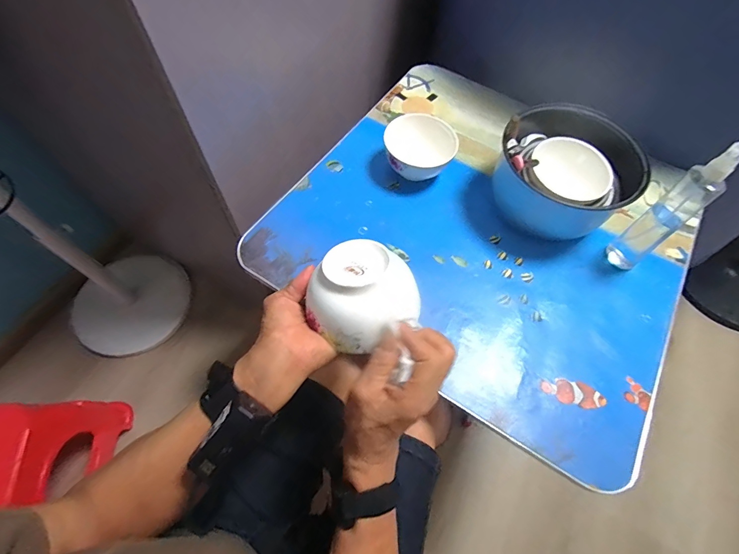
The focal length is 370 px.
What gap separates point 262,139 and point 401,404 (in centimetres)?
67.5

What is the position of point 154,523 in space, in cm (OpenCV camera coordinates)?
(-17.6, 20.2, 30.5)

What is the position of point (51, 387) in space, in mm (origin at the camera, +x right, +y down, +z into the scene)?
(-747, 261, 876)

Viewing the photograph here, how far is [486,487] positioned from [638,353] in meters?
0.54

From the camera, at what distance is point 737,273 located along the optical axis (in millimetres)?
1113

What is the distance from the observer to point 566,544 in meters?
0.85

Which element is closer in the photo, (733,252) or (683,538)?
(683,538)

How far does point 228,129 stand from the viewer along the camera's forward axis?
2.399 feet

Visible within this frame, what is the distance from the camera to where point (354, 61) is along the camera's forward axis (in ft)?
2.53

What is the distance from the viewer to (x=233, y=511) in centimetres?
46.2

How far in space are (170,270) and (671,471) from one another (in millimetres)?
1373

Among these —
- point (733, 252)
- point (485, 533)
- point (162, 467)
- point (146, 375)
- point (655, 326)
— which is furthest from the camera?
point (733, 252)

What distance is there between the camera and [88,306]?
36.41 inches

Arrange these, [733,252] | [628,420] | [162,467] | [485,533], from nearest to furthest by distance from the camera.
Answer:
[162,467], [628,420], [485,533], [733,252]

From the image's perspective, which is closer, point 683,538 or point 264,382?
point 264,382

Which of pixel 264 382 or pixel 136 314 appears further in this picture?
pixel 136 314

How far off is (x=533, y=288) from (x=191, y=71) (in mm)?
638

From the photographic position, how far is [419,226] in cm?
60.3

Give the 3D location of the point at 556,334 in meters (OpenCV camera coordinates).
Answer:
(0.261, 0.080, 0.520)

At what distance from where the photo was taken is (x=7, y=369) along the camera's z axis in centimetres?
88.5

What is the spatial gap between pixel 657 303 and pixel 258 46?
30.14 inches

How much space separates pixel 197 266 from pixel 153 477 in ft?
2.52

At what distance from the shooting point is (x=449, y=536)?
836 mm
